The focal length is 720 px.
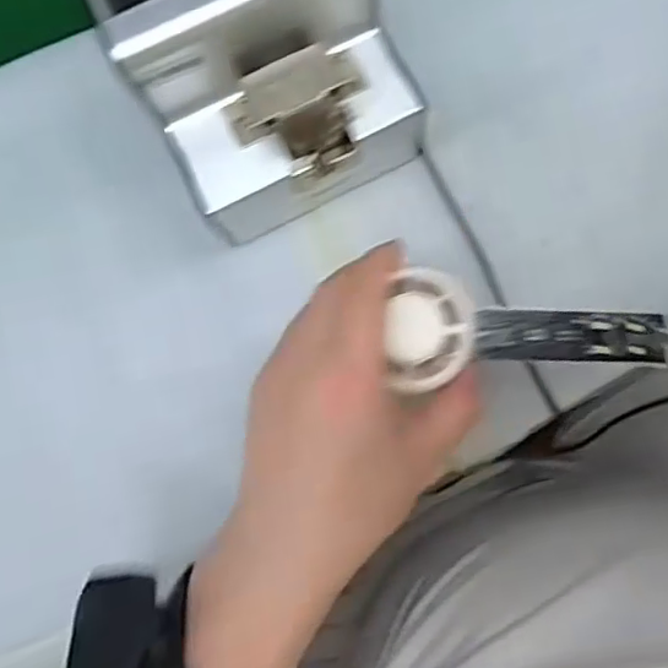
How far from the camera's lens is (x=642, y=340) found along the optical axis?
332 millimetres

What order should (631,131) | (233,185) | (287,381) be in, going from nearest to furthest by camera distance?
(287,381) < (233,185) < (631,131)

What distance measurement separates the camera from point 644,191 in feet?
1.402

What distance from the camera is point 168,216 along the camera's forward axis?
0.441 meters

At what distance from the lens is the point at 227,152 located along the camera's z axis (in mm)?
357

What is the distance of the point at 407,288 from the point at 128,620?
0.575 ft

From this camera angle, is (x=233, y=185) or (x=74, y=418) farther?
(x=74, y=418)

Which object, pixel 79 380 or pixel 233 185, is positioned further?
pixel 79 380

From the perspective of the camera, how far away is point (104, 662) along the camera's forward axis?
12.13 inches

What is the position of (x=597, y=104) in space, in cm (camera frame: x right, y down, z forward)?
(17.2, -15.1, 43.3)

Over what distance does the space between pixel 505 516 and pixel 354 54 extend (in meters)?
0.319

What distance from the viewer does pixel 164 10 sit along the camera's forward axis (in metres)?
0.299

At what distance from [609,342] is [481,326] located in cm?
6.1

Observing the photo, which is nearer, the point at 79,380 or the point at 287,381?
the point at 287,381

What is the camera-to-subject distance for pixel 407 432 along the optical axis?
32.0 centimetres

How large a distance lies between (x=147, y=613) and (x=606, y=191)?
0.338 m

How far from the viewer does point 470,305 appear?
1.351ft

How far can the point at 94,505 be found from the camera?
1.415 ft

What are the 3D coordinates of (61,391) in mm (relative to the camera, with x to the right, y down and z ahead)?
(-154, 26, 442)

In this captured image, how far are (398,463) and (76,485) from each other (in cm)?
20.6

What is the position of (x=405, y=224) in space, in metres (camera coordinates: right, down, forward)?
(0.045, -0.071, 0.428)

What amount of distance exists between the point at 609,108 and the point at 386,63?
0.556 ft

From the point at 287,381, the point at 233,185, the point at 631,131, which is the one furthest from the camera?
the point at 631,131
